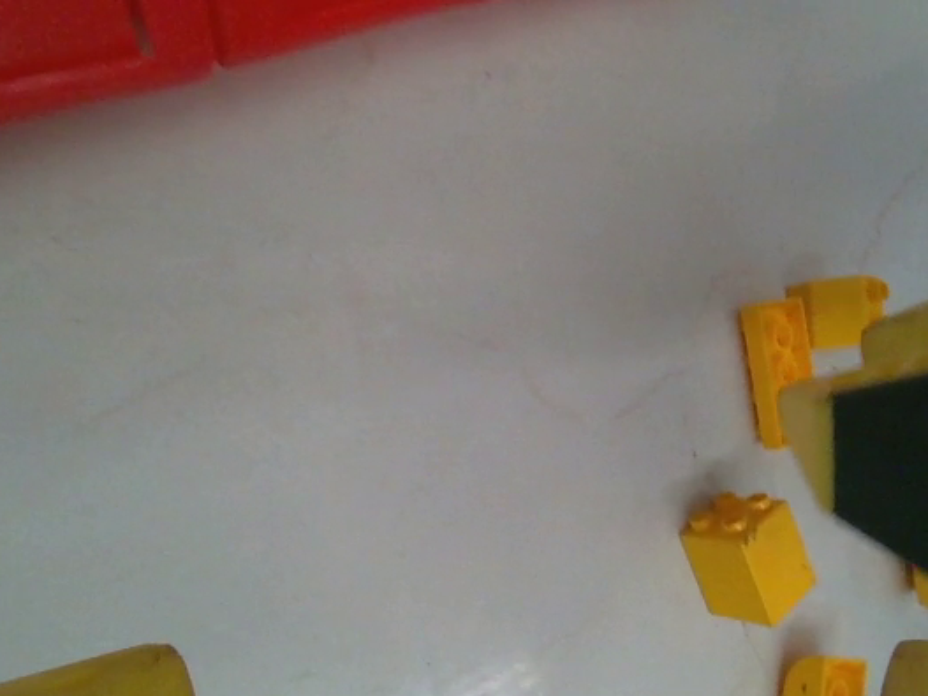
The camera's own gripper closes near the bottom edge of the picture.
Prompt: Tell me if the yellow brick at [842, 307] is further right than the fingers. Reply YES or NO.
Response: YES

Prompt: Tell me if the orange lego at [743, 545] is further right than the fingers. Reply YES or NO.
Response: YES

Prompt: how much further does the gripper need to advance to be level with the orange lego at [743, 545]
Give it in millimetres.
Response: 141

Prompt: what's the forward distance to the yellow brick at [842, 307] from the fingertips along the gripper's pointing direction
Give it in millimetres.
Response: 236

